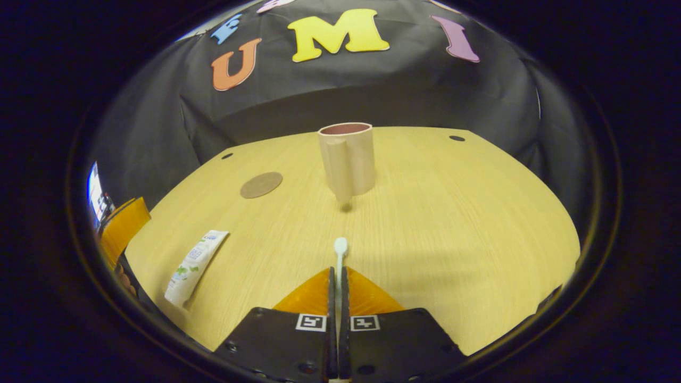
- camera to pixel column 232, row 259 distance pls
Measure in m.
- 0.178m
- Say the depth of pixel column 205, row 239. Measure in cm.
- 19.8cm
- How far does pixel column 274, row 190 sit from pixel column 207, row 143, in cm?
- 73.7cm
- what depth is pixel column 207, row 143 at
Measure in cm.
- 64.1cm
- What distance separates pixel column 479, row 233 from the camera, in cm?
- 15.9cm
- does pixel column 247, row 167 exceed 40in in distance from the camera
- No
